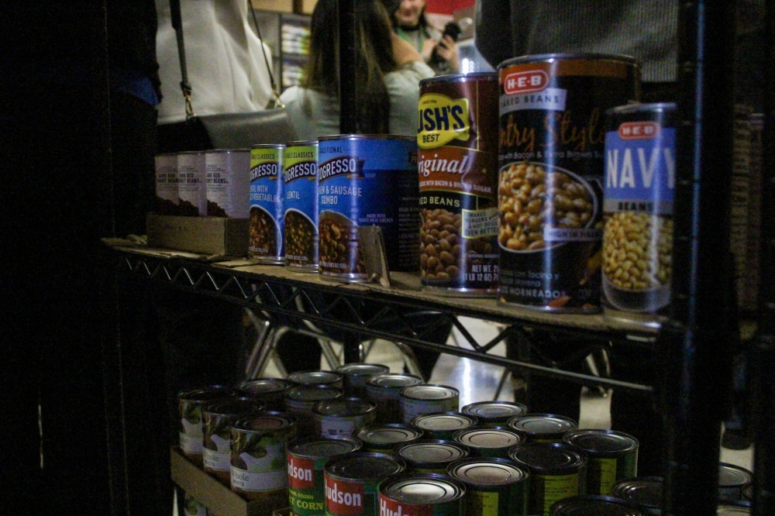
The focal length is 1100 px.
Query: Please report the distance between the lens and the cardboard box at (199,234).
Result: Approx. 133 cm.
